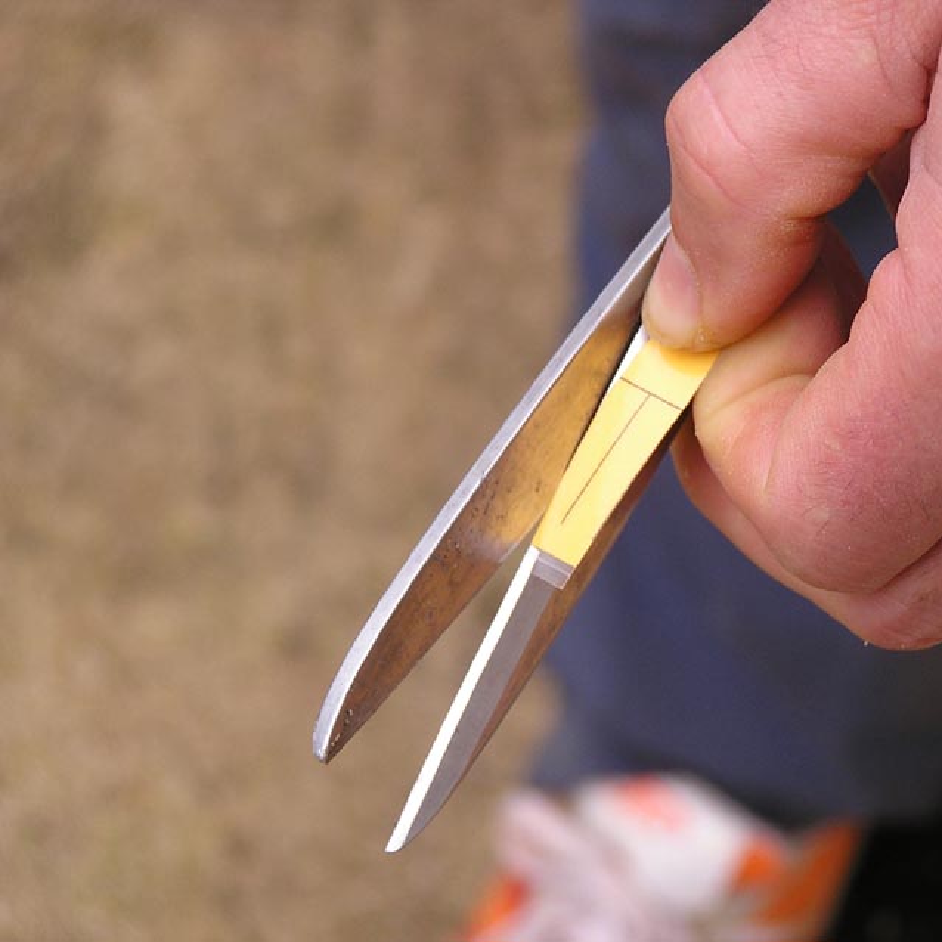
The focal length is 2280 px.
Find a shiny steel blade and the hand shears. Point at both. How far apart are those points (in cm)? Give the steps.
Shiny steel blade: pixel (490, 505), depth ≈ 25.3 cm
Hand shears: pixel (504, 505), depth ≈ 25.6 cm
Difference in the image plane ≈ 0.1 cm
Depth difference = 25.6 - 25.3 = 0.3 cm
Total distance = √(difference in the image plane² + depth difference²) = √(0.1² + 0.3²) = 0.3 cm
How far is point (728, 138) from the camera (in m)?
0.230
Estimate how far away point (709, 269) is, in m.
0.243
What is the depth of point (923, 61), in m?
0.221
